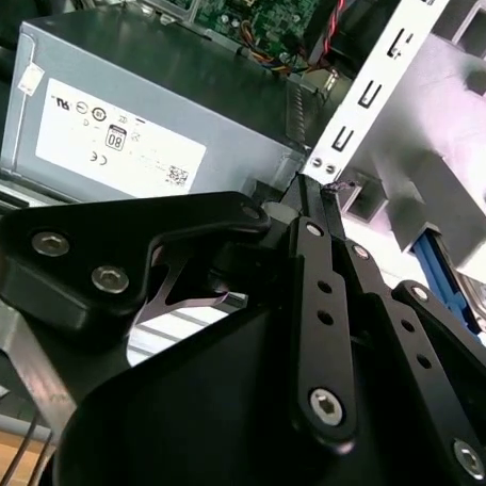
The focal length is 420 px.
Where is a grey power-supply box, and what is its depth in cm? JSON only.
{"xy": [131, 107], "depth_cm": 19.8}
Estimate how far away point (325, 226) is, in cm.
13.4
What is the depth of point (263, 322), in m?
0.088
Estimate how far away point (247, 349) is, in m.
0.079
